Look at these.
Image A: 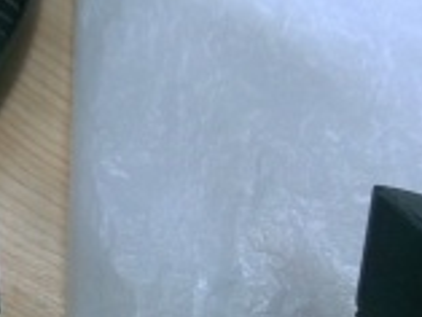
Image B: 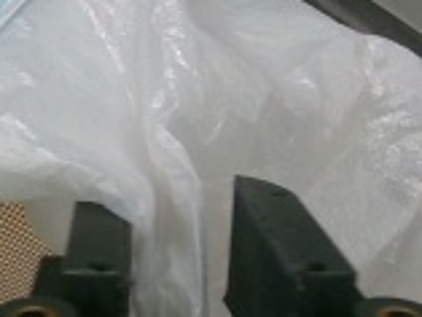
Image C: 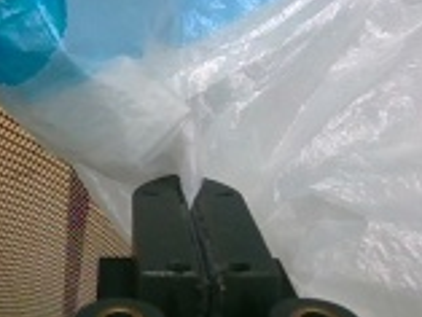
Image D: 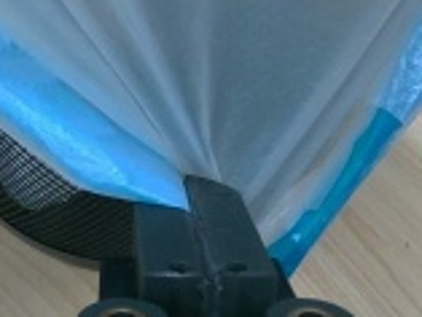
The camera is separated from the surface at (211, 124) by 5 inches.
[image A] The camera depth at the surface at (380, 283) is 4 inches.
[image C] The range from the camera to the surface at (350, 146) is 5 inches.
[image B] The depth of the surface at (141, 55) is 5 inches.
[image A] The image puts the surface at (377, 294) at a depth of 4 inches.
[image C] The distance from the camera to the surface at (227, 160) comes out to 5 inches.
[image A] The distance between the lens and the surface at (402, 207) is 4 inches.
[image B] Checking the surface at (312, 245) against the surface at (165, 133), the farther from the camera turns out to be the surface at (165, 133).
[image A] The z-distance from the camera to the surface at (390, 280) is 4 inches.
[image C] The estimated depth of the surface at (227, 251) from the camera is 3 inches.
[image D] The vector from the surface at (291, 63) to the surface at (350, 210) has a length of 6 inches.
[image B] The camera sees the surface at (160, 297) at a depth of 4 inches.
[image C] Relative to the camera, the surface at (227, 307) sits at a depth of 3 inches.
